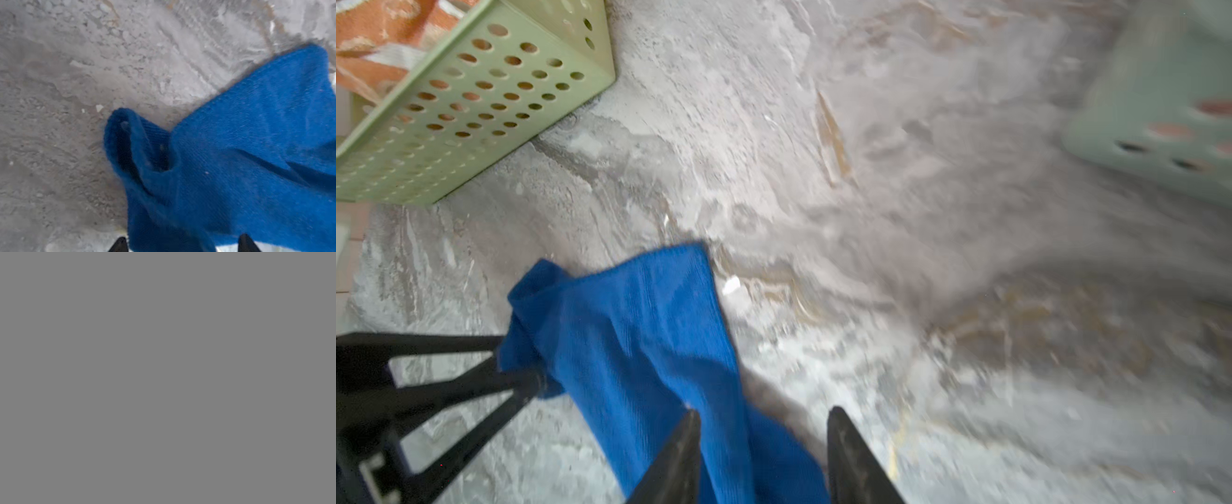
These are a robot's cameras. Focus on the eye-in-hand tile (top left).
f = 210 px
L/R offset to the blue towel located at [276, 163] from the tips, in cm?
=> right: 5.9 cm
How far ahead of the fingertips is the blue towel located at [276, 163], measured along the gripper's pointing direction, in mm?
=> 43 mm
